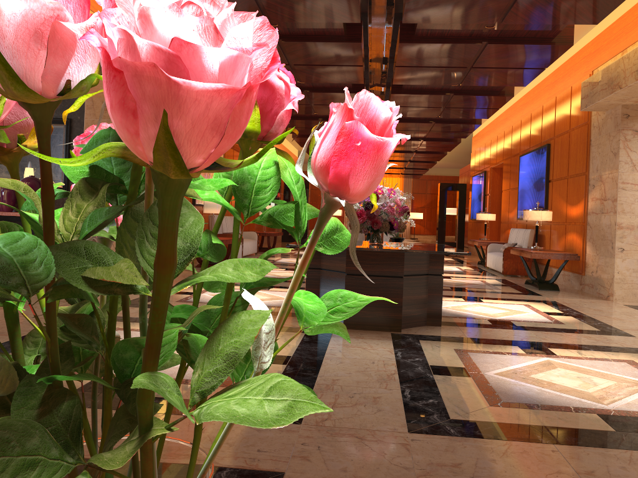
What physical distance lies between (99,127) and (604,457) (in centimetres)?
264

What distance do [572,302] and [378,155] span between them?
7.97 metres

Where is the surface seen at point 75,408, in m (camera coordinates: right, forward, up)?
(-0.12, 0.27, -0.09)

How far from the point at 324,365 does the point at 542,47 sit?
17.7 feet

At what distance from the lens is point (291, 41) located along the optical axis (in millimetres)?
7239

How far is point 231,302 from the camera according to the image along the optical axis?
42cm

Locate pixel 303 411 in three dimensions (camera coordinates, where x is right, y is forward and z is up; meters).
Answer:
(-0.01, 0.22, -0.08)

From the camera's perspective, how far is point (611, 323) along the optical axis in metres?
5.85

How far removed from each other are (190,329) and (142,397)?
0.52 ft

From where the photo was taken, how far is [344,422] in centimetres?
268

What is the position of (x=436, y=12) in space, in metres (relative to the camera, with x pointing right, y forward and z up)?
(1.28, 6.00, 2.23)

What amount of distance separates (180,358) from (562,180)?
405 inches

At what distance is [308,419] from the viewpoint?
2.70 m

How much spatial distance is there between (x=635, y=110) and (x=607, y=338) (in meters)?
4.04

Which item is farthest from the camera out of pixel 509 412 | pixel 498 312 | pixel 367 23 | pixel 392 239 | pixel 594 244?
pixel 392 239

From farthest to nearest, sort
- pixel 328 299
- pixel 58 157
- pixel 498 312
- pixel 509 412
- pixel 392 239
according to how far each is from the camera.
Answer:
pixel 392 239 > pixel 58 157 > pixel 498 312 > pixel 509 412 > pixel 328 299

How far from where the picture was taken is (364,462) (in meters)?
2.25

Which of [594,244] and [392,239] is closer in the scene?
[594,244]

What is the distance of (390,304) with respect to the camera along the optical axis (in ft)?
16.1

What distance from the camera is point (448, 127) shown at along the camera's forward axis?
13.3m

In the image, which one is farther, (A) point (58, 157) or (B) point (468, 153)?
(B) point (468, 153)

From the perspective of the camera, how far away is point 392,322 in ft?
16.1

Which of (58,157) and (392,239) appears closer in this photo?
(58,157)
